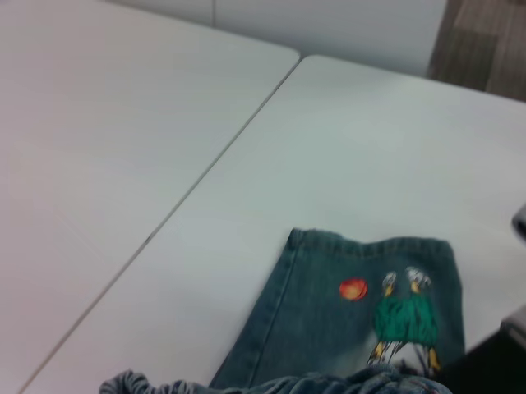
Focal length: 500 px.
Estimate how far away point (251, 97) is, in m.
0.74
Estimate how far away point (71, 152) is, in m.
0.64
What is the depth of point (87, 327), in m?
0.46
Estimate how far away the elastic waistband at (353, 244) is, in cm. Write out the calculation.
Actual size ≈ 16.7 cm
Edges: (289, 240), (452, 252)
Size in the image = √((452 − 289)² + (252 − 240)²) = 163 px
Depth = focal length × actual size / size in the image = 500 × 16.7 / 163 = 51.2 cm
